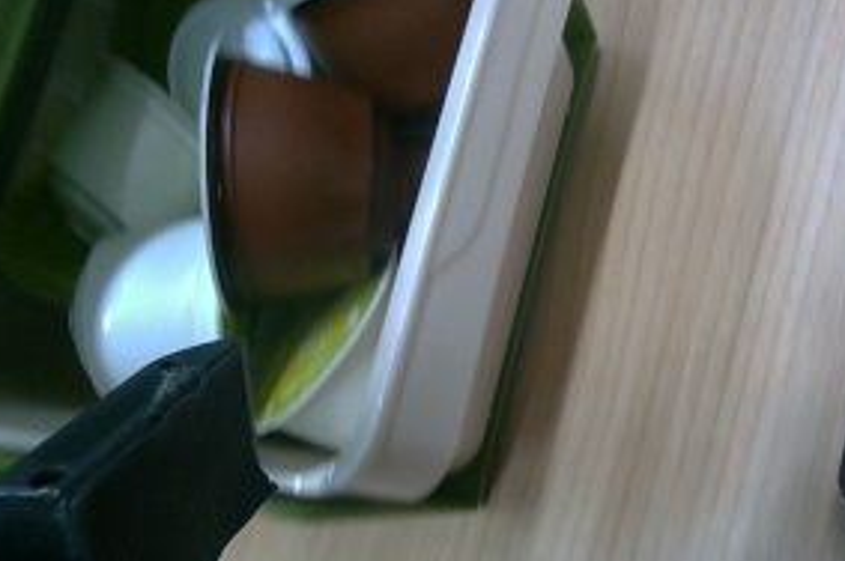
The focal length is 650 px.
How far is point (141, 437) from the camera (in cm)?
6.9
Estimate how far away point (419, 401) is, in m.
0.125
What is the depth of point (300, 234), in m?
0.125
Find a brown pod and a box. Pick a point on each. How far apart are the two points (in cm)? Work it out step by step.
Brown pod: at (312, 201), depth ≈ 12.4 cm
Box: at (491, 177), depth ≈ 12.9 cm
Gap in the image plane ≈ 3.5 cm
Depth gap = 12.9 − 12.4 = 0.5 cm
Straight-line distance = √(gap in the image plane² + depth gap²) = √(3.5² + 0.5²) = 3.5 cm
